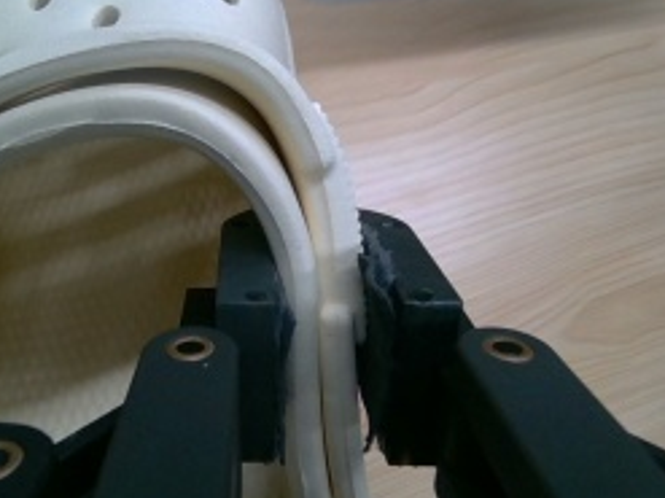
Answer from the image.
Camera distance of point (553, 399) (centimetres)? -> About 6.9 cm from the camera.
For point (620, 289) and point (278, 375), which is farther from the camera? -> Point (620, 289), it's more distant.
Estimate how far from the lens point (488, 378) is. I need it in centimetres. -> The depth is 7.2 cm.
